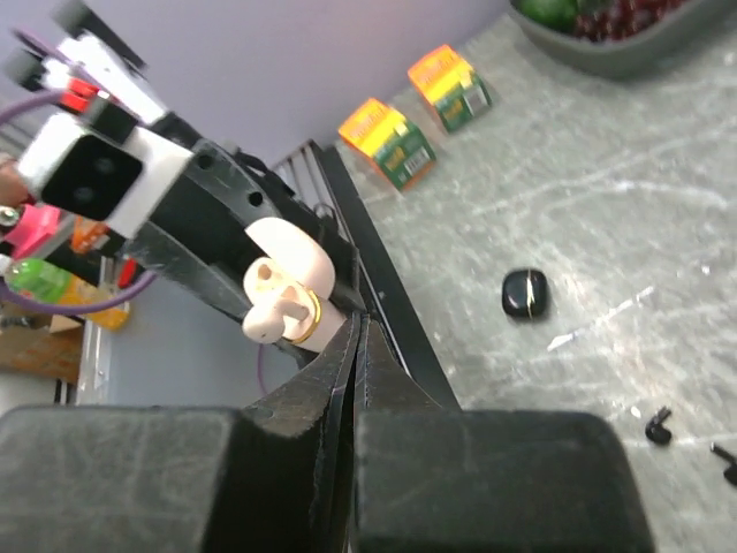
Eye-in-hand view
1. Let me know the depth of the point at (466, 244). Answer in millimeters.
Close to 539 mm.
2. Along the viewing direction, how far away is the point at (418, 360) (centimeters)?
It's 50.2 cm away.
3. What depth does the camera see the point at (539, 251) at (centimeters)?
48.7 cm, roughly.
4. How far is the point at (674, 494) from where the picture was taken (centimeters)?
Approximately 33.6 cm.
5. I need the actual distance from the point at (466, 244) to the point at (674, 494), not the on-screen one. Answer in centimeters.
That's roughly 30.9 cm.
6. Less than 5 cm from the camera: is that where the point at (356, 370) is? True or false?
False
